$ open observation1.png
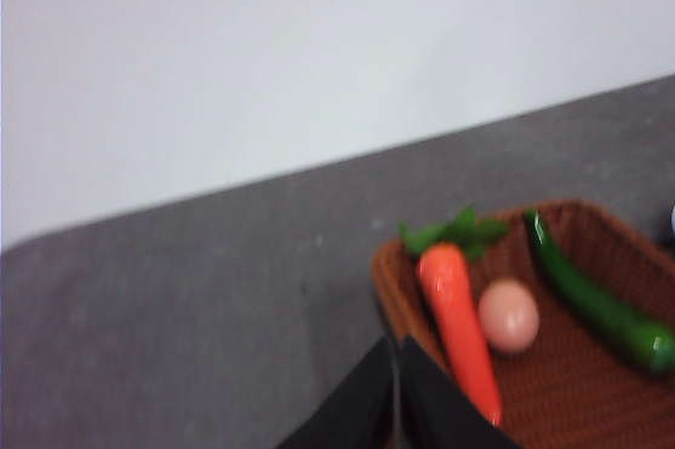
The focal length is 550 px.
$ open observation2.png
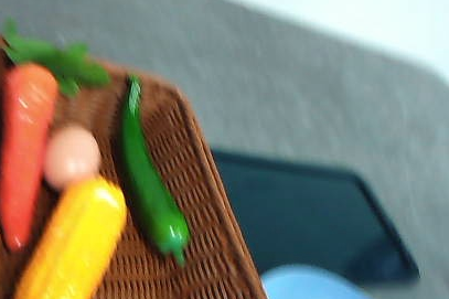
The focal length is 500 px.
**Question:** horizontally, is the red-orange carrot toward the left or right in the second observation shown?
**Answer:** Left.

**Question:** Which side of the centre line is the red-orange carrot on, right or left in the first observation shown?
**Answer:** Right.

